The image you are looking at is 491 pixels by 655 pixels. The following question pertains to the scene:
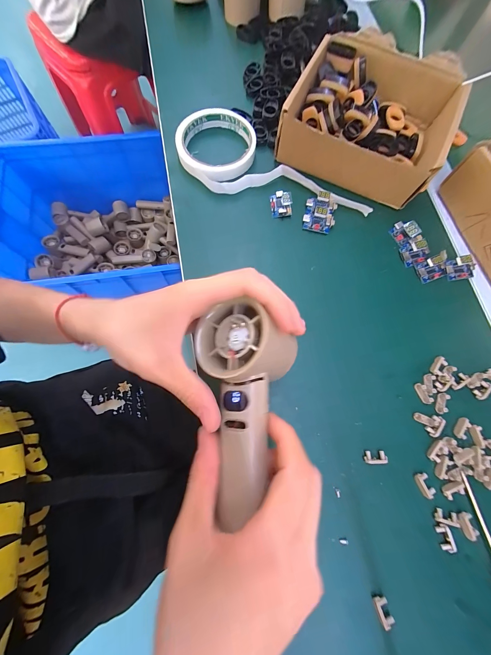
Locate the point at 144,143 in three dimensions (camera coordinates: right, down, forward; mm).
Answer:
(-311, -568, 782)

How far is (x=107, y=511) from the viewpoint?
0.956 ft

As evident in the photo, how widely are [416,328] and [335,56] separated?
320 millimetres

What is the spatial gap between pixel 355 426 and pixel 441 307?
0.154 meters

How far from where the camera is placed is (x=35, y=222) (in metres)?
0.841

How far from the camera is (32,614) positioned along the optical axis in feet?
0.815

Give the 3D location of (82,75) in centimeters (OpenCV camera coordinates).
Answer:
(-45.4, -70.3, 70.8)

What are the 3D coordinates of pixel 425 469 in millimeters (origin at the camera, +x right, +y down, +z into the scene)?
(156, 123, 220)

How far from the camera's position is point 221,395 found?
172 mm

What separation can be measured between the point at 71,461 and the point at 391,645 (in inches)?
13.32

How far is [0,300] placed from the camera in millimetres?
247

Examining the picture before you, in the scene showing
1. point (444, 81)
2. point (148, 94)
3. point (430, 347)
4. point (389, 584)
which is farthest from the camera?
point (148, 94)

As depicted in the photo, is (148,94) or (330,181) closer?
(330,181)

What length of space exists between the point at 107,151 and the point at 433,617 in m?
1.120

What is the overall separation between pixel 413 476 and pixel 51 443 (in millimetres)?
382

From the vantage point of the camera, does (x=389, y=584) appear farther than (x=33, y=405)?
No

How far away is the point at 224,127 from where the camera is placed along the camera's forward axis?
0.317 meters

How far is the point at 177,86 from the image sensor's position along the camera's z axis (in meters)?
0.405

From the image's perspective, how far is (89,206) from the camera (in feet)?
3.101

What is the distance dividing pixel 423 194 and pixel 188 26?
0.430 meters

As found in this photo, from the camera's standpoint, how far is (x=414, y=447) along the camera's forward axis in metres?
0.225

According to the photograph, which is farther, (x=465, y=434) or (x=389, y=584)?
(x=465, y=434)

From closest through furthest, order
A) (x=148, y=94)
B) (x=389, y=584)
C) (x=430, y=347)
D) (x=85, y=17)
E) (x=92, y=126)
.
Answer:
(x=389, y=584)
(x=430, y=347)
(x=85, y=17)
(x=92, y=126)
(x=148, y=94)
